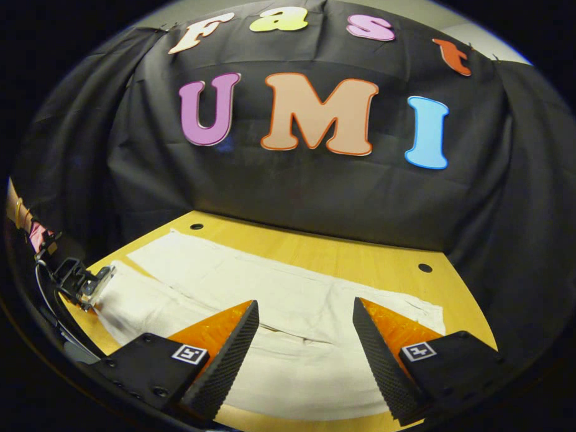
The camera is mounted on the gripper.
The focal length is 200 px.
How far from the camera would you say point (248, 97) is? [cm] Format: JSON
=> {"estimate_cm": 52.4}
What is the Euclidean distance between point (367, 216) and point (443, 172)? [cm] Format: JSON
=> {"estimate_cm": 33.9}
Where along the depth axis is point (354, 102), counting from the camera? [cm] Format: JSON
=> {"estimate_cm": 49.2}
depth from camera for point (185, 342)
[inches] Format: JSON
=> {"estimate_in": 3.2}
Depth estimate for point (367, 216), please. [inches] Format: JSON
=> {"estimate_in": 25.0}
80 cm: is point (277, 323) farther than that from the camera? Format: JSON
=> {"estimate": false}
